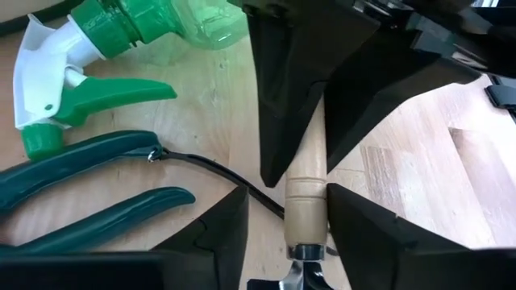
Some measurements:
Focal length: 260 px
1. Is the green spray bottle at (122, 36) inside 7 cm of the manipulator's finger tips? Write 1 for yes and 0 for no.
0
